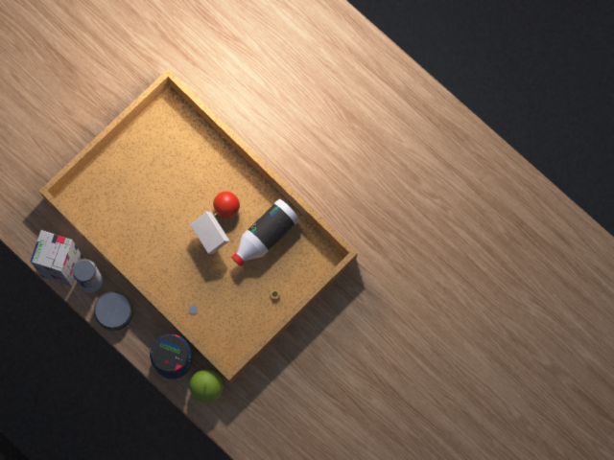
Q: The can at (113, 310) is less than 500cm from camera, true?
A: Yes.
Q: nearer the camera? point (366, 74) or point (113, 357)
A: Point (366, 74).
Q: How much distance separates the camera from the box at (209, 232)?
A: About 375cm.
